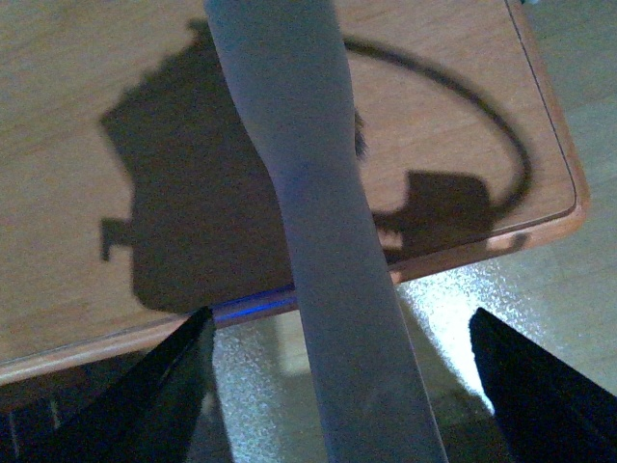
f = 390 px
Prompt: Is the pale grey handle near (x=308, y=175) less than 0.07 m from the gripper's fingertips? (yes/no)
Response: yes

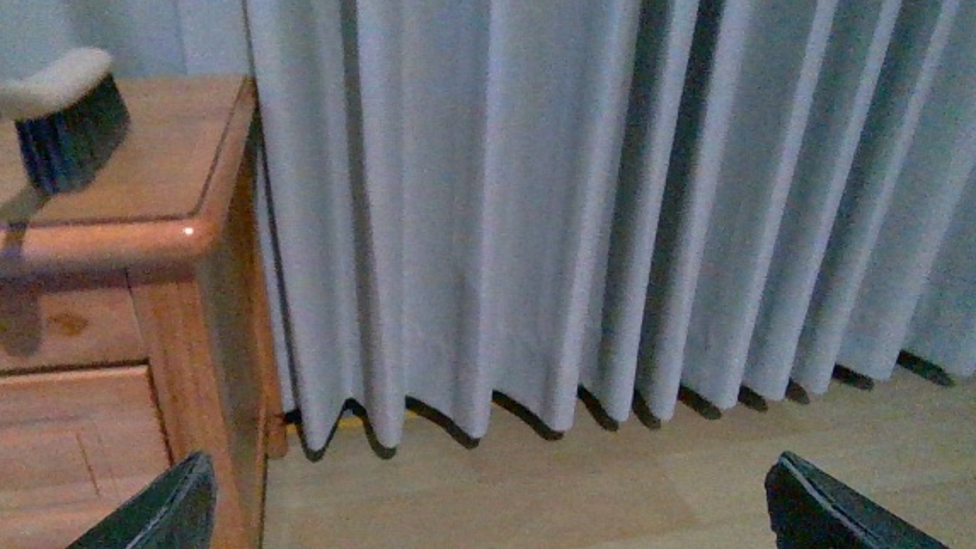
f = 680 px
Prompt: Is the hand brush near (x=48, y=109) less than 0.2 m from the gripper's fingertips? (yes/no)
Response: no

